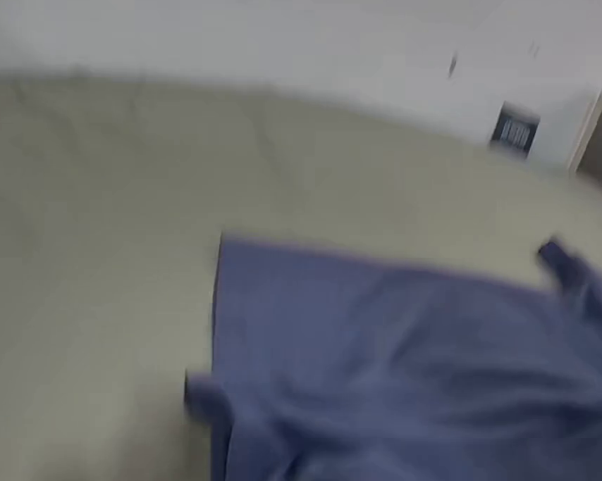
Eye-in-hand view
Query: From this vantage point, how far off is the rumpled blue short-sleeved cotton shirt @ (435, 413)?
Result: 10.4 inches.
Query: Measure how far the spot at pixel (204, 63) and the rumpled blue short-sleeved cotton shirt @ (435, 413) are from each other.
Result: 42.2 inches.
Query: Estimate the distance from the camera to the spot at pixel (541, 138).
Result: 50.4 inches.
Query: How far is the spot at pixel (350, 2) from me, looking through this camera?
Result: 39.7 inches.
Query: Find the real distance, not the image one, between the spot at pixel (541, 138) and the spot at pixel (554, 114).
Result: 4.0 inches.
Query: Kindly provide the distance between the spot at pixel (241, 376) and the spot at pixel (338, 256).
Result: 7.0 inches.
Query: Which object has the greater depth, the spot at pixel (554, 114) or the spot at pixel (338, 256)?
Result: The spot at pixel (554, 114).
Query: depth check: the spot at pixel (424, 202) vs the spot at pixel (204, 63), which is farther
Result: The spot at pixel (204, 63).
